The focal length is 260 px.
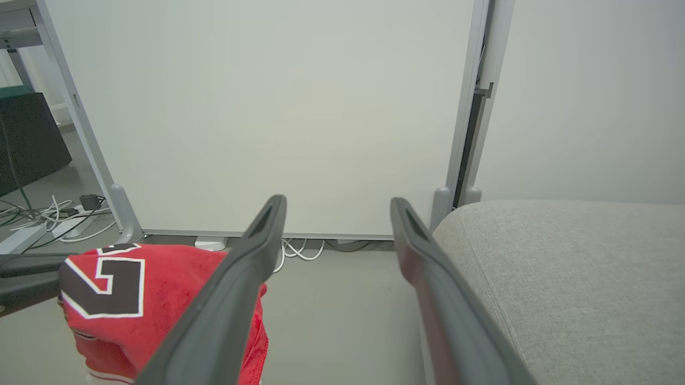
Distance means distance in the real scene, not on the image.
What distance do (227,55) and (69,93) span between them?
454 mm

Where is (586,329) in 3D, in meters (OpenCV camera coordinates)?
(0.208, 0.116, 0.209)

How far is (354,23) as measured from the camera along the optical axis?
0.532 meters

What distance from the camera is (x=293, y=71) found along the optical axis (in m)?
0.587

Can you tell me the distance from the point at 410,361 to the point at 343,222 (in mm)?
376

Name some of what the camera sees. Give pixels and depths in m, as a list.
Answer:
- jersey (123,289): 0.165 m

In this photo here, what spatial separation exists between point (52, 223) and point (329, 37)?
4.373ft

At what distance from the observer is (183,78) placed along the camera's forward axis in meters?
0.612

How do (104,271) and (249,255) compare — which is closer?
(249,255)

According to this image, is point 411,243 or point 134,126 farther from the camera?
point 134,126

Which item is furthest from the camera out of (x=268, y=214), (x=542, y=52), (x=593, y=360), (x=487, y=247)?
(x=542, y=52)

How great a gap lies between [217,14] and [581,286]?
2.457 ft

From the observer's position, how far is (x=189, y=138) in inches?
26.86

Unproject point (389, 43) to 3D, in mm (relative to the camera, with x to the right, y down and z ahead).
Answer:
(105, -314, 545)

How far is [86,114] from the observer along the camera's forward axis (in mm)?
674

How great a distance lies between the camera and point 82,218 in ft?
3.372

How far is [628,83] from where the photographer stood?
1.729ft

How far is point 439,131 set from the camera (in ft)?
2.045
